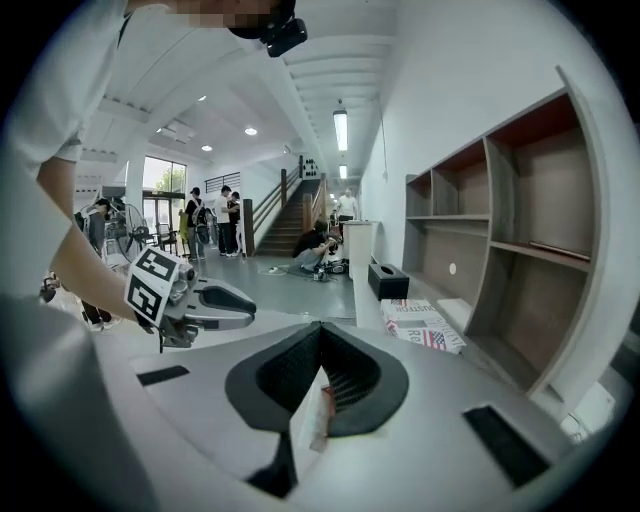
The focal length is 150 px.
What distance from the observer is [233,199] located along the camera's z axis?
342.3 cm

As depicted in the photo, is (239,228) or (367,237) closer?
(367,237)

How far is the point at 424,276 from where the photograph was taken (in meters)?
0.798

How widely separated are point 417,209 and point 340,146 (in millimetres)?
2487

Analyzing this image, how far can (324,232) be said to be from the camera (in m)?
2.342

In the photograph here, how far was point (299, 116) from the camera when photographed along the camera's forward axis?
1.880 meters

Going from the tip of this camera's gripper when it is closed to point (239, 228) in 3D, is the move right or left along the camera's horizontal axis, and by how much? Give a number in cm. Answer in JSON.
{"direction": "left", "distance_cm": 207.5}

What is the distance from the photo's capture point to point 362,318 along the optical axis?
46.8 cm

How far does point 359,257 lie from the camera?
197.2 cm

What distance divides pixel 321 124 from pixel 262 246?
9.632 feet

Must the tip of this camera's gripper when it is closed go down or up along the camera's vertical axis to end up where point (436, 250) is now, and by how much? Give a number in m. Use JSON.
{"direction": "up", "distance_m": 0.051}

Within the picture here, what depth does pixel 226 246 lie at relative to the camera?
3373 mm

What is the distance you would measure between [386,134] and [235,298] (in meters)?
2.171

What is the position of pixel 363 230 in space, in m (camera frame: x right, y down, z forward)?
(0.517, -0.251, 1.876)

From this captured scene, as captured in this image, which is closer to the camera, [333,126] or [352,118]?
[352,118]

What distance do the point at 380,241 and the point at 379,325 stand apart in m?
1.883

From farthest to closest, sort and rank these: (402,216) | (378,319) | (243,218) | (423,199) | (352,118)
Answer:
(243,218), (352,118), (402,216), (423,199), (378,319)

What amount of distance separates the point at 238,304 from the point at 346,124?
2.593 m

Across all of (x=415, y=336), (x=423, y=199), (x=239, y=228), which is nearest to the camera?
(x=415, y=336)

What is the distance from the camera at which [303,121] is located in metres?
2.017

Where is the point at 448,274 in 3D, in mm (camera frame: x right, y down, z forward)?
(605, 117, 601)

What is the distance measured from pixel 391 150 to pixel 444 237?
1.299 m

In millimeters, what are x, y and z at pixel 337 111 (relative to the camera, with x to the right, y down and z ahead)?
(200, -1888, 1627)

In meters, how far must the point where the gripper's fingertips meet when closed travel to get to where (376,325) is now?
0.407

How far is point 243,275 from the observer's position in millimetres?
2201

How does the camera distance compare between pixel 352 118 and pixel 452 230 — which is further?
pixel 352 118

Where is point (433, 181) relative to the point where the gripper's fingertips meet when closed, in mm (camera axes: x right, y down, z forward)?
(473, -343, 416)
